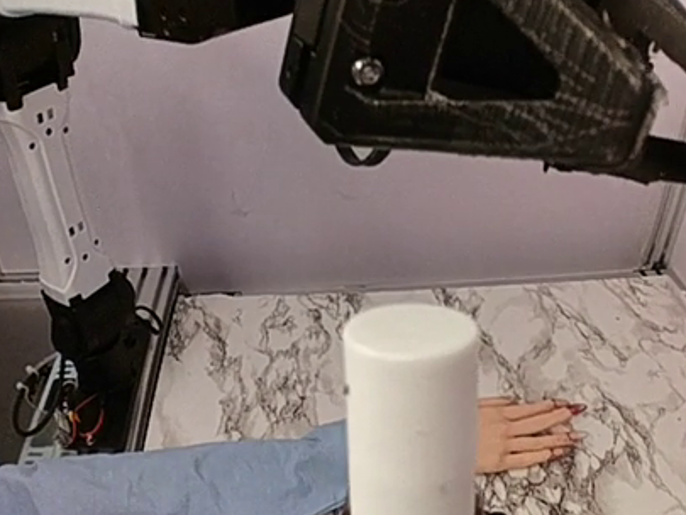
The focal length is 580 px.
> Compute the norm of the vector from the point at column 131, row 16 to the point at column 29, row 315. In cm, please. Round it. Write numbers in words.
Fifty-eight centimetres.
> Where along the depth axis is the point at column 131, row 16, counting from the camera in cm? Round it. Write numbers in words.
Twenty-six centimetres.
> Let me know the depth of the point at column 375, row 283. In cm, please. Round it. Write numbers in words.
Eighty-four centimetres.
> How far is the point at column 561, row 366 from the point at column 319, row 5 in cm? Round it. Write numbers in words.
Fifty-nine centimetres.
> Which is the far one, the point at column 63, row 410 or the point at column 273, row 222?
The point at column 273, row 222.
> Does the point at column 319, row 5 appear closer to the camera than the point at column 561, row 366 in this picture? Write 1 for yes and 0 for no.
1
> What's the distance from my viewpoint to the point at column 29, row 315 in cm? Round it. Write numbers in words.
Seventy-one centimetres.
